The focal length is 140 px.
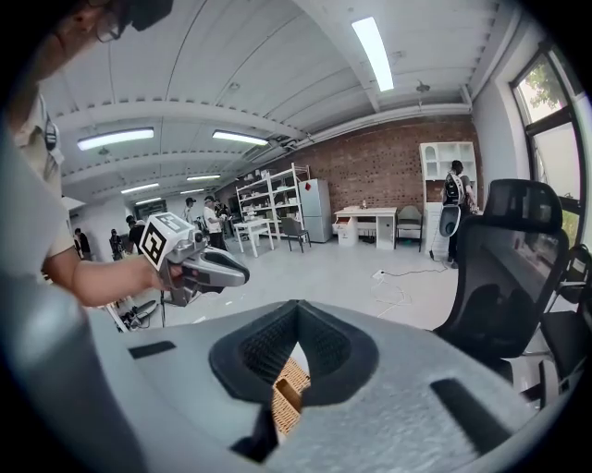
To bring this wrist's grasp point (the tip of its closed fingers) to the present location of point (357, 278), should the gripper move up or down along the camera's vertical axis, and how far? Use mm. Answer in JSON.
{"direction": "down", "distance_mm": 607}

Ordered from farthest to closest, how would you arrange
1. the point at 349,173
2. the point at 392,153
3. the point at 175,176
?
the point at 175,176, the point at 349,173, the point at 392,153

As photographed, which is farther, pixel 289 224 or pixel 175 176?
pixel 175 176

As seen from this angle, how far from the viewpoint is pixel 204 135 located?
243.1cm

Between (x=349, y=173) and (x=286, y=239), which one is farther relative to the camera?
(x=286, y=239)

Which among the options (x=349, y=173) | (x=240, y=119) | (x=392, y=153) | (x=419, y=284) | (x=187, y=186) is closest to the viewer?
(x=419, y=284)

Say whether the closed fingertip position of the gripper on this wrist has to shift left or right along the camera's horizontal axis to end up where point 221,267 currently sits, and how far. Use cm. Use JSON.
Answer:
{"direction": "left", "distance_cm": 10.7}

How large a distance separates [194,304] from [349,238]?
3.135 metres

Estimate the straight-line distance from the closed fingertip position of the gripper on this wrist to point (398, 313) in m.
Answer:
1.590

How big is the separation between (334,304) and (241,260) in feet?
8.031

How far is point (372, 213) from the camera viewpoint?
249.4 cm

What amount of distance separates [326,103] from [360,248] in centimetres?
299.9

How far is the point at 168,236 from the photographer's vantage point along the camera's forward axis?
0.557ft

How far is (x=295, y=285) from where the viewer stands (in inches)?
75.32

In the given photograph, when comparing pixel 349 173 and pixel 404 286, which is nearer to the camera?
pixel 404 286

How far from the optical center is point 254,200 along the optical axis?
5.090 metres

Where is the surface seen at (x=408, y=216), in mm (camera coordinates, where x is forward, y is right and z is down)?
(2379, 2275, -310)

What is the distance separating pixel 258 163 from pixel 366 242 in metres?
4.482

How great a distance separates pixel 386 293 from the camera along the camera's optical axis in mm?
1389

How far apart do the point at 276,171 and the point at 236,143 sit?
1470mm

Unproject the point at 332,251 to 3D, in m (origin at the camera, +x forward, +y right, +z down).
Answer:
(2.863, 0.755, 0.422)

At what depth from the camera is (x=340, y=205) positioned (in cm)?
343.7

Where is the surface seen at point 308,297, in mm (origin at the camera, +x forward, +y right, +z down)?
(1635, 146, 817)

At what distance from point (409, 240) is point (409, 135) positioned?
7.149ft

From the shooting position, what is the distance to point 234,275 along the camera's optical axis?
18.8 centimetres

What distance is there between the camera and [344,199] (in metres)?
3.323

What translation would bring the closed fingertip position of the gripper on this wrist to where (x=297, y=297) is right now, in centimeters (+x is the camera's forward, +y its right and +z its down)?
(154.5, 1.4, 78.4)
